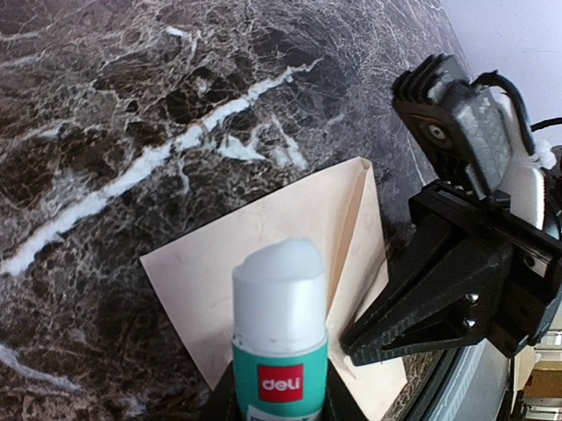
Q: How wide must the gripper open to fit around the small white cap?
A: The small white cap is approximately 1.9 centimetres in width.
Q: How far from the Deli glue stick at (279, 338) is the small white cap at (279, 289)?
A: Going straight from the small white cap at (279, 289) to the Deli glue stick at (279, 338) covers 1.0 centimetres.
